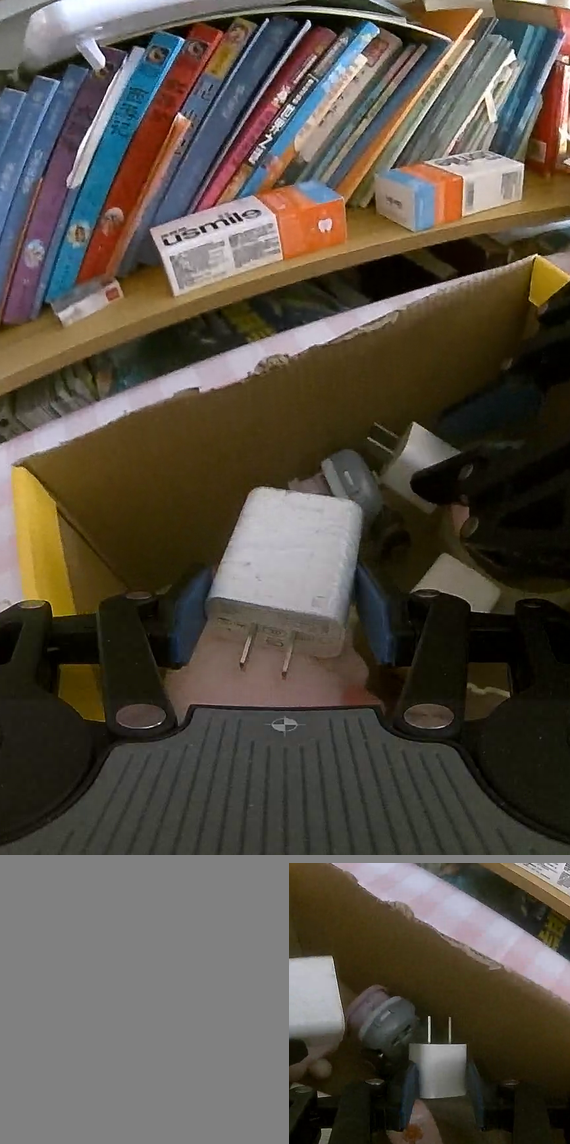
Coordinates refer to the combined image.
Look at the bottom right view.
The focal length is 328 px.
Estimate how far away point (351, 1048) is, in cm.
20.8
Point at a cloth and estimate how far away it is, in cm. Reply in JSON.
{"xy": [538, 957], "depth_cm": 29.2}
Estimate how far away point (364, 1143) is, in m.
0.064
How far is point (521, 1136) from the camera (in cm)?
6.8
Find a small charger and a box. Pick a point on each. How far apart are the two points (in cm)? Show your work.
Small charger: at (436, 1069), depth ≈ 13.6 cm
Box: at (494, 1000), depth ≈ 14.3 cm
Difference across the image ≈ 3.9 cm
Depth difference = 14.3 - 13.6 = 0.7 cm
Distance = √(difference across the image² + depth difference²) = √(3.9² + 0.7²) = 4.0 cm
